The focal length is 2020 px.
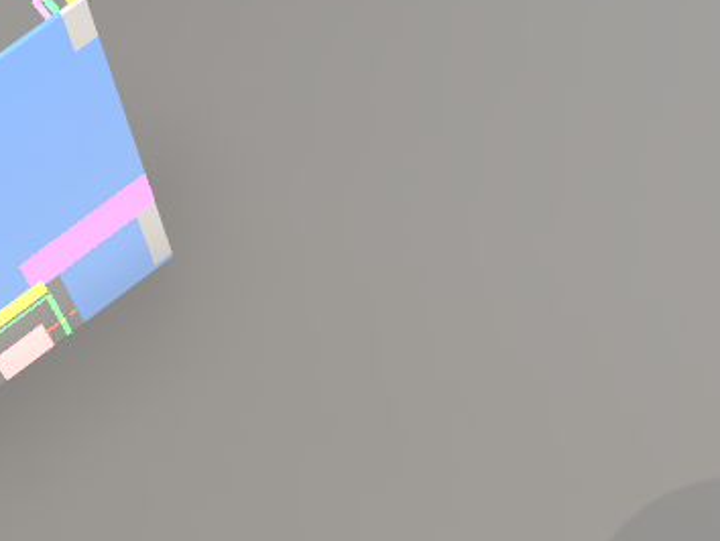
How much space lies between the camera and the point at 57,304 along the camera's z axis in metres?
0.545

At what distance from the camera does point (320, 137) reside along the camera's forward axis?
1.930ft

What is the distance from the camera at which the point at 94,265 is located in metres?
0.541

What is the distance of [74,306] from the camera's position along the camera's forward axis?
0.555m

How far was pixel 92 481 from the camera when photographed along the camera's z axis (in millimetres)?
559

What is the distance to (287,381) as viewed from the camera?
1.858 feet

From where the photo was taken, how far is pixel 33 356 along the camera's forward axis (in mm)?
566
